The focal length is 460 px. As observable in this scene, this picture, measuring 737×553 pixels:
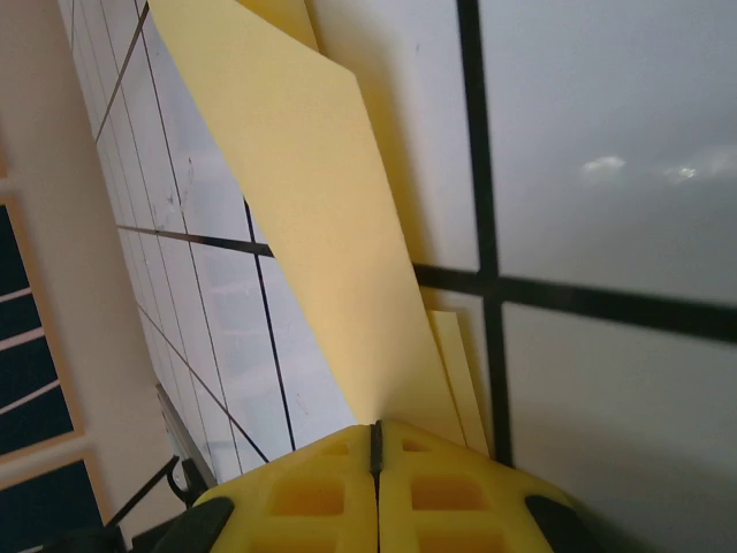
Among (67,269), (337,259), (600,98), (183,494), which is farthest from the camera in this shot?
(67,269)

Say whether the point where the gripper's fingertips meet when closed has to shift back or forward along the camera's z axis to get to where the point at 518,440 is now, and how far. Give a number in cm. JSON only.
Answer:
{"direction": "back", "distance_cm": 2.4}

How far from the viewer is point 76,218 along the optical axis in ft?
1.887

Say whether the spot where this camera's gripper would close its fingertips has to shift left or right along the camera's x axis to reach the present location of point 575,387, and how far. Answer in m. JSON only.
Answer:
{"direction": "right", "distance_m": 0.025}

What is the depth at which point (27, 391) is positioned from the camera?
57.1 cm

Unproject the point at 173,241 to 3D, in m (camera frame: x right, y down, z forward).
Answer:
(-0.117, -0.024, 0.271)

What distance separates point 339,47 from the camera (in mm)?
84

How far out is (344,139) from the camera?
8.1 cm

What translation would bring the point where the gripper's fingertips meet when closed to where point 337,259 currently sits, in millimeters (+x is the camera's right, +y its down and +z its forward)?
(-8, -39, 1)

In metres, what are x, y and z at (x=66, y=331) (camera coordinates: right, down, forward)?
(-0.391, 0.064, 0.584)

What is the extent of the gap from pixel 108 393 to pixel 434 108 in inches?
26.96

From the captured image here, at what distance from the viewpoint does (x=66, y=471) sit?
60.5 cm

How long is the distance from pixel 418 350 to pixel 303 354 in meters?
0.061

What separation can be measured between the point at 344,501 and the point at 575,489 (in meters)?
0.032

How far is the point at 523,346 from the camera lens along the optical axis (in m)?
0.064

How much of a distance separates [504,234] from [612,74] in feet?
0.075

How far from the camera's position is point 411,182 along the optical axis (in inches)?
2.98

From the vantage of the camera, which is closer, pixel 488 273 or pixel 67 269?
pixel 488 273

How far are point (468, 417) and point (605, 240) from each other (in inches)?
1.55

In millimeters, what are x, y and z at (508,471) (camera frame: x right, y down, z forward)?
(21, 29, 69)

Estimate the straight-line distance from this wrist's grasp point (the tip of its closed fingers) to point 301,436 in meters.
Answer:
0.070

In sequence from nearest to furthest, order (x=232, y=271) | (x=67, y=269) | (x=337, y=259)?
(x=337, y=259)
(x=232, y=271)
(x=67, y=269)

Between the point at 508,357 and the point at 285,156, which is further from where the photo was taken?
the point at 285,156

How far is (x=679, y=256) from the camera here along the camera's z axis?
0.045 metres

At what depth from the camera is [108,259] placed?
59.7cm

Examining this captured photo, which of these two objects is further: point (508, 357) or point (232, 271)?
point (232, 271)

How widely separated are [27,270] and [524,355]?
26.13 inches
